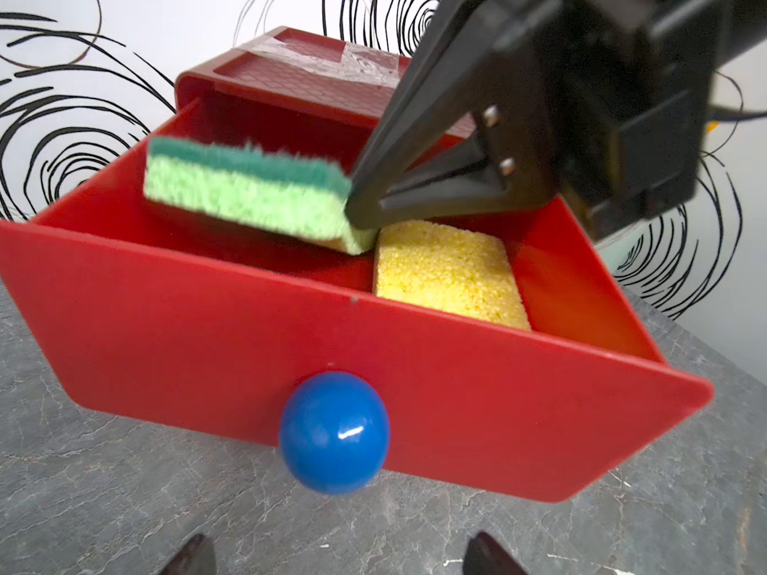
With x counting up from the image's left edge, would assigning the bright green sponge at (280, 193)'s x to the yellow sponge at (443, 268) by mistake give an x that is too large or too small?
too small
Would the yellow sponge at (443, 268) need a longer hook than the blue knob to pull it in to the camera?
yes
If the camera's far clipping plane were pulled steadily inward, which of the blue knob or the yellow sponge at (443, 268) would get clipped first?
the yellow sponge
Copying the photo's arrangement of the bright green sponge at (280, 193) and the yellow sponge at (443, 268) onto a shelf, which side would the bright green sponge at (280, 193) occupy, right or left?
left
